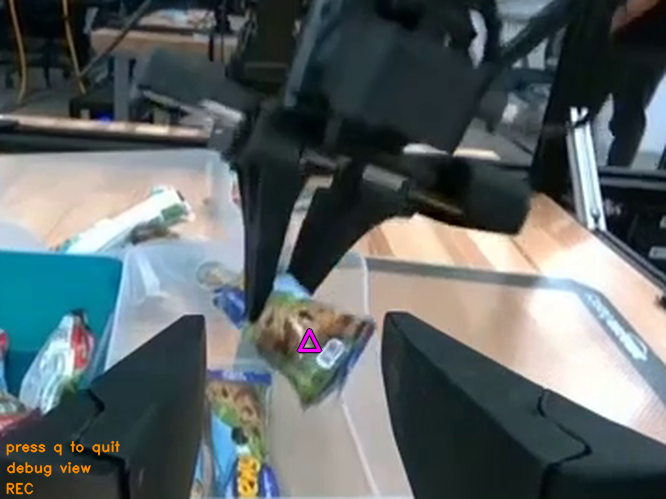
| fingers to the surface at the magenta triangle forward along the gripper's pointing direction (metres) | 0.118 |
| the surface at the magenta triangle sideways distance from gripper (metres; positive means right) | 0.016 |
